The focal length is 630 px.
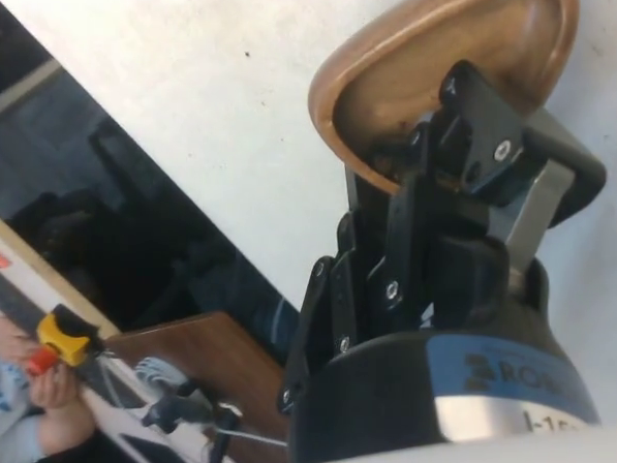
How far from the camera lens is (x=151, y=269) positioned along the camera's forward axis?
1273 mm

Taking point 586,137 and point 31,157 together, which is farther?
point 31,157

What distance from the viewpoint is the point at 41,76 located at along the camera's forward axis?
1319mm

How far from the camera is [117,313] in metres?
1.12

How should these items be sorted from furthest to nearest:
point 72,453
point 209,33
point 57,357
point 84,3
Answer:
point 72,453 → point 57,357 → point 84,3 → point 209,33

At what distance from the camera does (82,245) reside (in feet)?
4.09

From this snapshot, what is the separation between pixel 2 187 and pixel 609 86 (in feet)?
8.23

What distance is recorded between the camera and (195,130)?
0.43m

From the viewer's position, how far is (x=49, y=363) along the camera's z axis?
1.01 metres

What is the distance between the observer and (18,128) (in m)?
2.09

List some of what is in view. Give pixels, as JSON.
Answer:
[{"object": "cup", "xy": [425, 64]}]

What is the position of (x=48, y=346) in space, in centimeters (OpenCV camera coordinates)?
(-41.8, 18.5, 100.9)

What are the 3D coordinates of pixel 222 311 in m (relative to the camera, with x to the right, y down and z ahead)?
(-0.100, 0.093, 0.727)

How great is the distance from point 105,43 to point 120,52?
12mm

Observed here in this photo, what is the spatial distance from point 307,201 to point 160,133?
0.12m

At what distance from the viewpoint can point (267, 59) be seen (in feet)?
1.16

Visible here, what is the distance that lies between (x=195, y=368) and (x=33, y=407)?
89.1 centimetres

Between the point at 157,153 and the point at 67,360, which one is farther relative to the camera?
the point at 67,360
